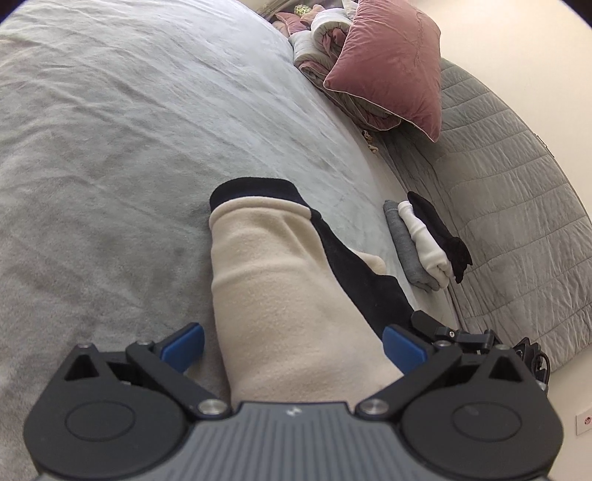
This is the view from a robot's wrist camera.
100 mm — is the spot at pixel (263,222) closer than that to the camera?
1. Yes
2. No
2. No
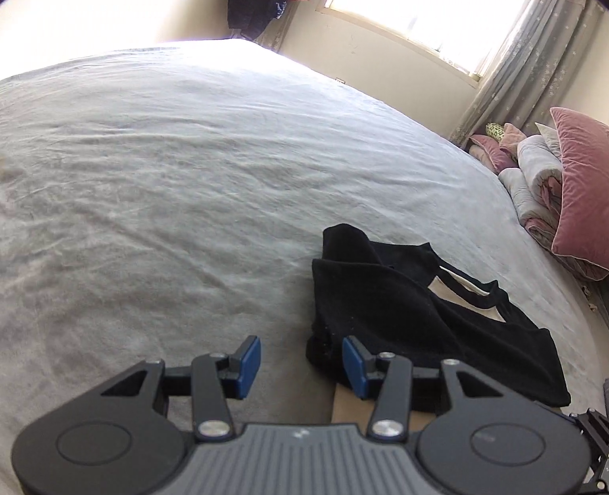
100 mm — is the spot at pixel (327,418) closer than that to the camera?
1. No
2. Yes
1. No
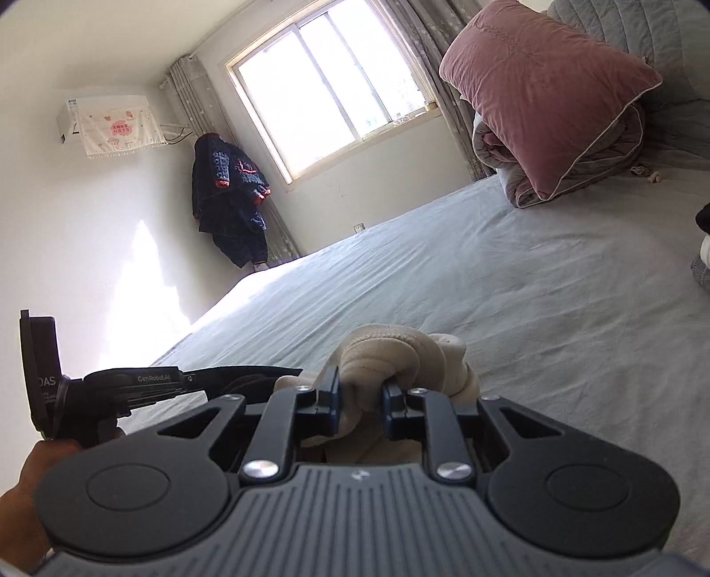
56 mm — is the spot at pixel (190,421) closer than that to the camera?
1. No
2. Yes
1. No
